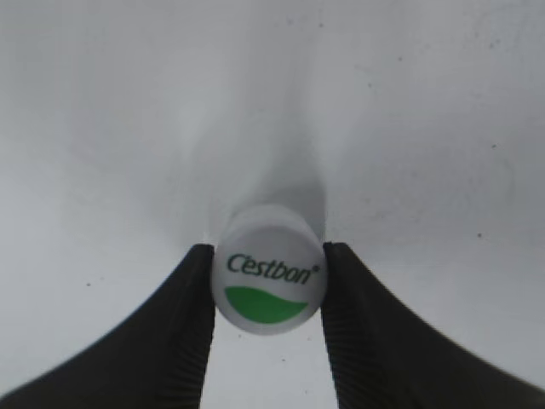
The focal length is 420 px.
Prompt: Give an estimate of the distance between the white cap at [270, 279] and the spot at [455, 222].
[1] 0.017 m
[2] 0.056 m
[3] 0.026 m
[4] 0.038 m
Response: 2

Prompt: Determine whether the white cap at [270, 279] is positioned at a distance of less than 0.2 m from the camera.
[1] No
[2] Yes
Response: 2

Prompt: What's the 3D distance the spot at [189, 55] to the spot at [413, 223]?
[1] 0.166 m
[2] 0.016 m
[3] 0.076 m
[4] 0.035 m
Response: 3

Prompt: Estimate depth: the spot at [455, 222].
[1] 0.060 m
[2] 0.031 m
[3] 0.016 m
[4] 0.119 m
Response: 4

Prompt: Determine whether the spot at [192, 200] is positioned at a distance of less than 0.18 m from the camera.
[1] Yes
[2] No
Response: 1

